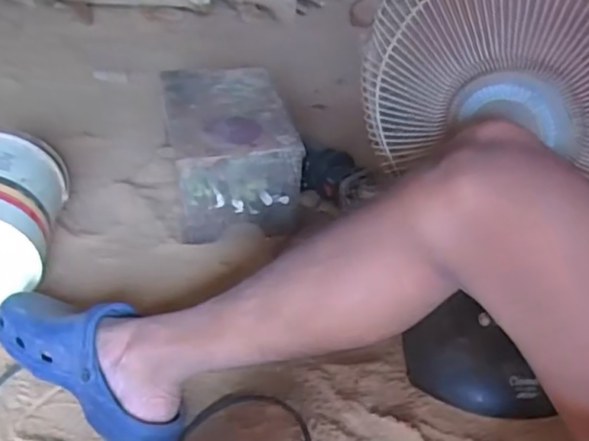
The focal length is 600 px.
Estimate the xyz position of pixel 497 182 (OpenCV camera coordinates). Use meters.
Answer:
(0.134, -0.025, 0.399)

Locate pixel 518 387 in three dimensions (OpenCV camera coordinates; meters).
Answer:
(0.264, 0.198, 0.716)

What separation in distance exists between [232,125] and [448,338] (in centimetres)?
44.4

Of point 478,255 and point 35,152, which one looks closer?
point 478,255

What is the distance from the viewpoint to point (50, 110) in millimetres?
1144

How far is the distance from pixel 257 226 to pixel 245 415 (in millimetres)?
343

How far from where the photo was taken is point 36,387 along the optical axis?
70.0cm

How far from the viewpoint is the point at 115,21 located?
55.29 inches

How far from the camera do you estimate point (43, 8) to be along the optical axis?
1.386m

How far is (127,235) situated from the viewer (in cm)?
93.8

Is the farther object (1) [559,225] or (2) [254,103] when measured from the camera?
(2) [254,103]

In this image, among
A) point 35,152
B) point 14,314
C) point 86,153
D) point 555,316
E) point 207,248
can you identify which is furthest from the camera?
point 86,153

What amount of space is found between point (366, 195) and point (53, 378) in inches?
21.07

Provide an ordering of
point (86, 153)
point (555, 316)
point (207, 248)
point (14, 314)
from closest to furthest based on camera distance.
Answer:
point (555, 316) → point (14, 314) → point (207, 248) → point (86, 153)

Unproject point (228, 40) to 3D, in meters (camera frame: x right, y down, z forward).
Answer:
(-0.162, -0.442, 1.467)

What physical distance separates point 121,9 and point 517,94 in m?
1.160

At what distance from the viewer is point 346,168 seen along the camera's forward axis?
3.326ft

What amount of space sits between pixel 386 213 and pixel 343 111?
930 millimetres

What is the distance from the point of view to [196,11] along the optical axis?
1466 mm

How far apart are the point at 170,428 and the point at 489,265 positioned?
1.278 ft

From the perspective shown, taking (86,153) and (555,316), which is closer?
(555,316)

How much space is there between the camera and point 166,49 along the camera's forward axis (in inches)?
55.69

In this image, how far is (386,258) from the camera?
1.527 ft
